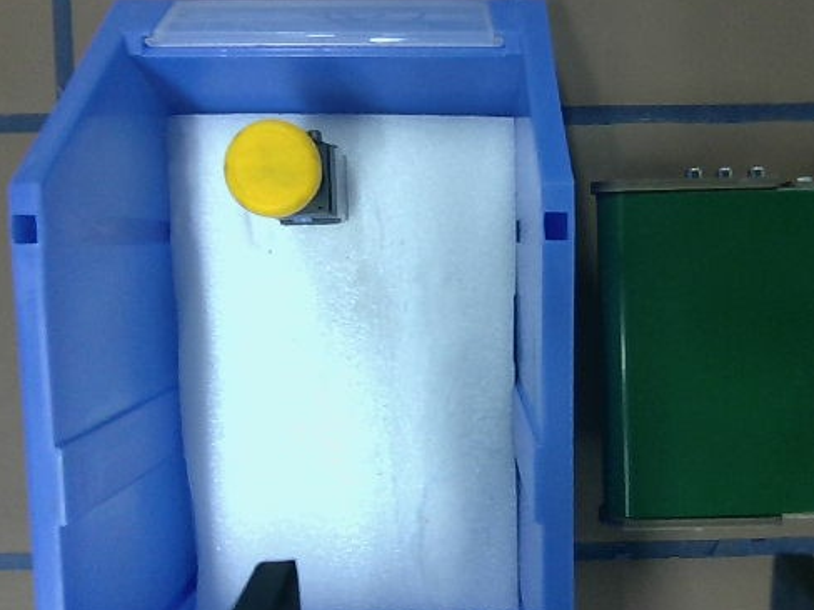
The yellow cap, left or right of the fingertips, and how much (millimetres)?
Roughly 91 millimeters left.
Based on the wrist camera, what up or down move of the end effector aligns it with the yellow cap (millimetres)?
Roughly 95 millimeters up.
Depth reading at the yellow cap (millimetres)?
I'd estimate 300 millimeters.
